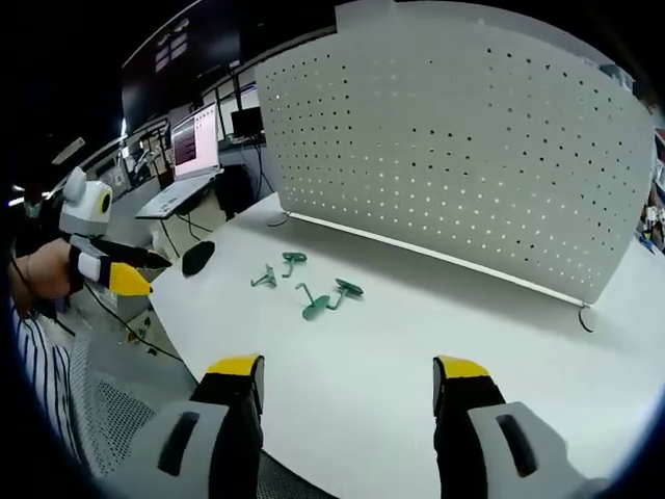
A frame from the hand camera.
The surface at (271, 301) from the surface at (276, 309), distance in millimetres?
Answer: 19 mm
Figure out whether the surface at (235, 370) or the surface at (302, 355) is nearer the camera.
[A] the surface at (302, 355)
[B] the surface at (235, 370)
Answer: [B]
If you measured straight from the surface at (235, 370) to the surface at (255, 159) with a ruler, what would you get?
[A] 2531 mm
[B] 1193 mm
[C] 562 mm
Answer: [A]
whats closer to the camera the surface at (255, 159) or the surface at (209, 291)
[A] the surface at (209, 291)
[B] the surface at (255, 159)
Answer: [A]
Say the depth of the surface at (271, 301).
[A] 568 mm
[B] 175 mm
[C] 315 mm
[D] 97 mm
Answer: [C]
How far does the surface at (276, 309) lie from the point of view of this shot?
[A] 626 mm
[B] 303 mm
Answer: [B]
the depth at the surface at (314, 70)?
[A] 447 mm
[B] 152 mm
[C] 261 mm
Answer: [C]
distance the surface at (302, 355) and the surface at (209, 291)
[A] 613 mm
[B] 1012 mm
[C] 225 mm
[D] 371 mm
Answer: [C]
